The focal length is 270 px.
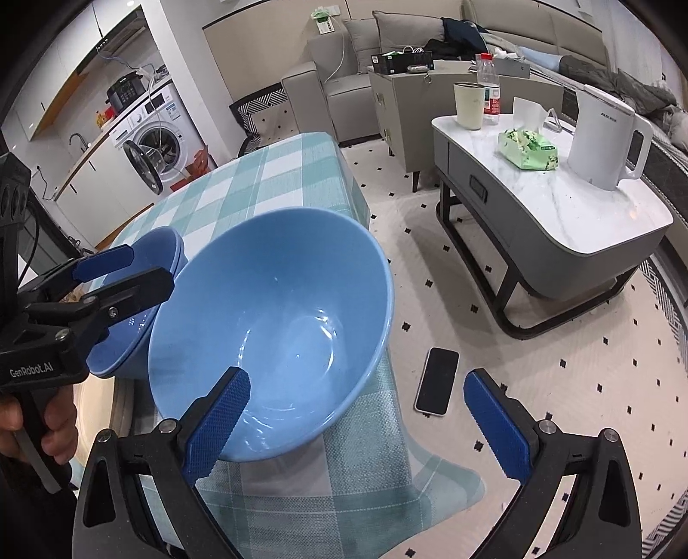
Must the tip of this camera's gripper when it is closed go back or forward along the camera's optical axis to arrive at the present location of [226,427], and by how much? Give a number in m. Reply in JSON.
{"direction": "back", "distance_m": 0.045}

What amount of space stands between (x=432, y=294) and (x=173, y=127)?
1.771 metres

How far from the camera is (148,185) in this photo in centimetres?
128.9

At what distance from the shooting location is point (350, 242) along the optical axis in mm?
161

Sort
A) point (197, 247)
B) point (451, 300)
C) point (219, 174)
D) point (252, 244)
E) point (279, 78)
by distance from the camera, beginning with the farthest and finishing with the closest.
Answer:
point (279, 78)
point (451, 300)
point (219, 174)
point (197, 247)
point (252, 244)

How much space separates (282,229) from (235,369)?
0.119 metres

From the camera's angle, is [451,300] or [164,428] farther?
[451,300]

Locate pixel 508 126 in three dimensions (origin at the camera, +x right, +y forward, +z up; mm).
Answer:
(444, 554, 501)

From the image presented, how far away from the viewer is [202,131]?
1221 millimetres

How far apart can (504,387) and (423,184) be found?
0.833 m

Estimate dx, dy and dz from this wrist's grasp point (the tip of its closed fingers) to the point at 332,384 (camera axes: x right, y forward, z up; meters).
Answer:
(-0.017, 0.039, -0.021)

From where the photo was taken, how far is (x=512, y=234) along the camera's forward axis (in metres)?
0.443

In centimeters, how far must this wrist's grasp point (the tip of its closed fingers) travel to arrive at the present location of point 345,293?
6.2

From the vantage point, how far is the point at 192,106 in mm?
1059

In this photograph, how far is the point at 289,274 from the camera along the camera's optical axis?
0.662 feet

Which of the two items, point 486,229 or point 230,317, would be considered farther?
point 486,229

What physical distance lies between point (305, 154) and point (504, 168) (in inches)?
15.73

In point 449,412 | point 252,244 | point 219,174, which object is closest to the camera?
point 252,244

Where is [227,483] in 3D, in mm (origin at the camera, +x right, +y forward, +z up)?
(-107, 159, -154)

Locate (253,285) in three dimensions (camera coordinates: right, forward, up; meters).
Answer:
(-0.083, 0.202, 0.010)

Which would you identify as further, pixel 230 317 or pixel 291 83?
pixel 291 83

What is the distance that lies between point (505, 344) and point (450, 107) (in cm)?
73.7

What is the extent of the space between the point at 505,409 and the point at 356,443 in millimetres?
123

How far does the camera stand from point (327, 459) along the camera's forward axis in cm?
16.2

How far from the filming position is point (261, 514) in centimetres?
14.2

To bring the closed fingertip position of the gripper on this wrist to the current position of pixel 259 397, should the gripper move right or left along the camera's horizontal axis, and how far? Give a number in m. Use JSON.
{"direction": "left", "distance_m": 0.071}

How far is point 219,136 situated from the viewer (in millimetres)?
1299
